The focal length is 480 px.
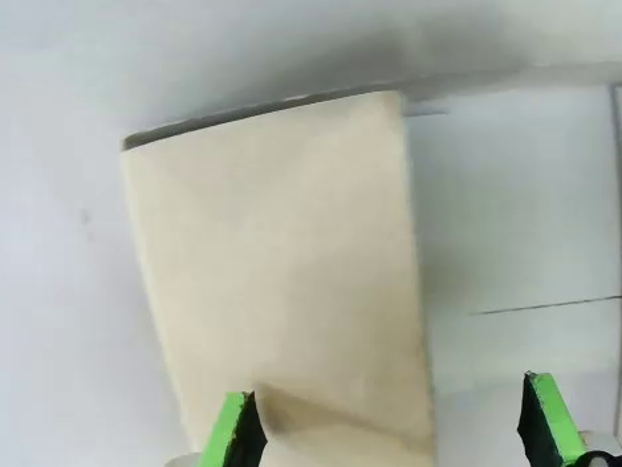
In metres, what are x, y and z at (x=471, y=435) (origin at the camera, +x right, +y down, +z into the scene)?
(0.109, 0.138, 0.296)

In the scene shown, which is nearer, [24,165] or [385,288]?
[385,288]

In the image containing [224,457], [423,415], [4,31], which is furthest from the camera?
[4,31]

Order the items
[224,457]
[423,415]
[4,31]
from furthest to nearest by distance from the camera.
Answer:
1. [4,31]
2. [423,415]
3. [224,457]

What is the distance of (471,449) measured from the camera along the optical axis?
0.975ft

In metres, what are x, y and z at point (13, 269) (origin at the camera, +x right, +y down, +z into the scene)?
(-0.200, 0.022, 0.281)

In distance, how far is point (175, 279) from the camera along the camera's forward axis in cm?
15.9

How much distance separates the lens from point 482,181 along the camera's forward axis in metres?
0.265

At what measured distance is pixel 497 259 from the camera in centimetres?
27.3

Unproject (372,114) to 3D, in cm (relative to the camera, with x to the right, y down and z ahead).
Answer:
(1.8, -3.5, 13.9)

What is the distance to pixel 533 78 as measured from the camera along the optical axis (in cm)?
25.3

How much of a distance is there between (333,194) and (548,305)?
0.205m

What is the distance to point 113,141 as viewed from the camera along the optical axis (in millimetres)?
263

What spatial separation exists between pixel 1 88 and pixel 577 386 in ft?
1.429

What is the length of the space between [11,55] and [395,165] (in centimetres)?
26.3

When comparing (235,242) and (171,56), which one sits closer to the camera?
(235,242)

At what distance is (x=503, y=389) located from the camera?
28.9 centimetres

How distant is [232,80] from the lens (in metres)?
0.255

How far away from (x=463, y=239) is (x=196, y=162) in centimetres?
17.6

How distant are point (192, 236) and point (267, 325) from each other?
0.038 meters

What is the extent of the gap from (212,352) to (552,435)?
110mm

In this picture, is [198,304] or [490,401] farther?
[490,401]

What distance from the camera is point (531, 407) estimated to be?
0.122m
